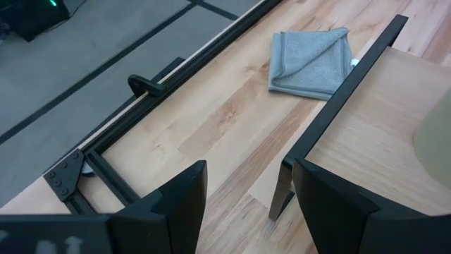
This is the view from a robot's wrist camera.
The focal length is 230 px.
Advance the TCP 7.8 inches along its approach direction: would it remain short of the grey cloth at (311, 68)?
yes
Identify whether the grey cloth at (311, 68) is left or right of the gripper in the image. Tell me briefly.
To line up with the grey cloth at (311, 68), the gripper must shift right.
